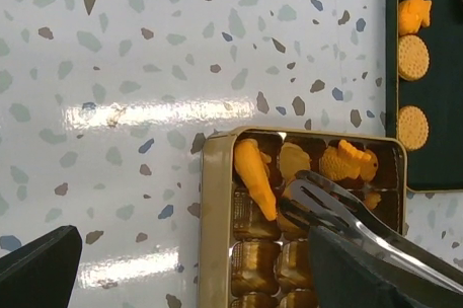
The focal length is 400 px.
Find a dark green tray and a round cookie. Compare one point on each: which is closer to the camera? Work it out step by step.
Dark green tray: at (461, 94), depth ≈ 47.2 cm
Round cookie: at (411, 124), depth ≈ 41.9 cm
Compare the depths: 41.9 < 47.2
Closer to the camera: round cookie
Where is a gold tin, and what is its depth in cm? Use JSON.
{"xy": [258, 299], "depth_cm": 32.9}
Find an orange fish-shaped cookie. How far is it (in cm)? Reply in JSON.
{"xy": [413, 8], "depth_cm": 41.6}
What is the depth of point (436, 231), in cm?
45.8
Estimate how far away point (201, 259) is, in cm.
34.4
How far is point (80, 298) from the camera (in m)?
0.31
